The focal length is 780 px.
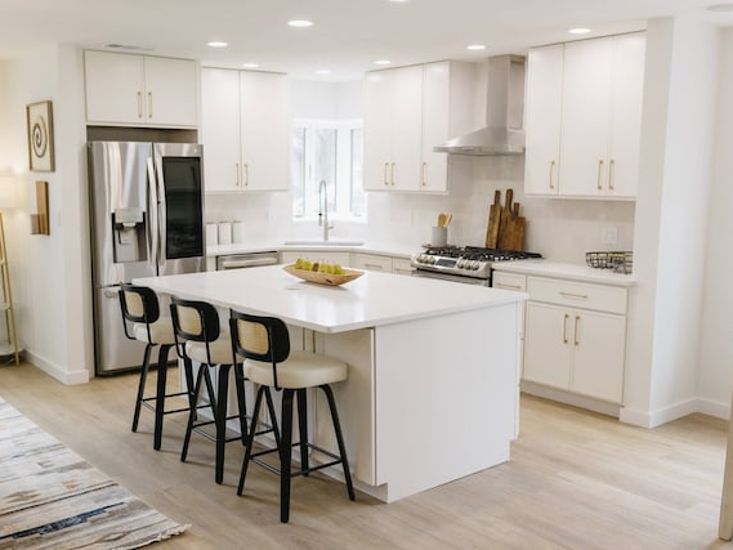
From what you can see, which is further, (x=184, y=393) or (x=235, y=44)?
(x=235, y=44)

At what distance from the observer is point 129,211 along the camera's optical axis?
5.66 m

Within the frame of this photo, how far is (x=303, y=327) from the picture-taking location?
3.66 m

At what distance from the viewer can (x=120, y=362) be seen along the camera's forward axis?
227 inches

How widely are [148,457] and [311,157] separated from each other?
4.19m

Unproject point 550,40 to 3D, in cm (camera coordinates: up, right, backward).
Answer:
(155, 122, -519)

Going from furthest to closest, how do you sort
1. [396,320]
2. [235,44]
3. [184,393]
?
1. [235,44]
2. [184,393]
3. [396,320]

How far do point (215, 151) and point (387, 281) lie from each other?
2.60 m

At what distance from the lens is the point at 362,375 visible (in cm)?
352

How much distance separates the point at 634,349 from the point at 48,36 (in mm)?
4232

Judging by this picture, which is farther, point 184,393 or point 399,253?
point 399,253

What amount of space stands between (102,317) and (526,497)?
341 centimetres

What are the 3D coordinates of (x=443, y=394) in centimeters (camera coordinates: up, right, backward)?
(-58, 37, -376)

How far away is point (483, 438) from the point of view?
157 inches

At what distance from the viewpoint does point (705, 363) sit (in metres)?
5.07

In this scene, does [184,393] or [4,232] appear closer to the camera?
[184,393]

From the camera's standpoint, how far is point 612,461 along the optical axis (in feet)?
13.7

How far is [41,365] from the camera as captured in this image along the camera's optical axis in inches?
236

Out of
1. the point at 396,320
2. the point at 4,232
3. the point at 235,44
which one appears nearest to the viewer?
the point at 396,320

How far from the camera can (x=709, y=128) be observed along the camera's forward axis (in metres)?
4.85

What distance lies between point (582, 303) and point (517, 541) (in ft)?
6.79

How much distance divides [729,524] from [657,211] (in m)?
1.95

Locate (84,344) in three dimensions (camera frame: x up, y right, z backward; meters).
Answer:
(-0.51, -2.07, -5.67)
